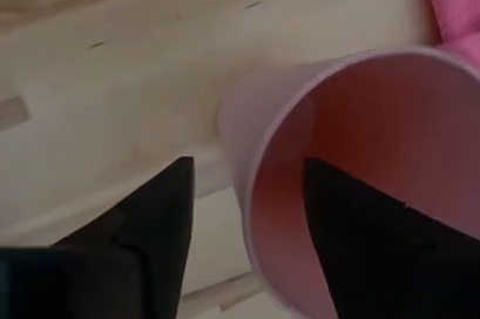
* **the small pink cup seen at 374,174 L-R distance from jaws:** Right by 2.1 in
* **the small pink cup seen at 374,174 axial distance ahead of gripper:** 1.5 in
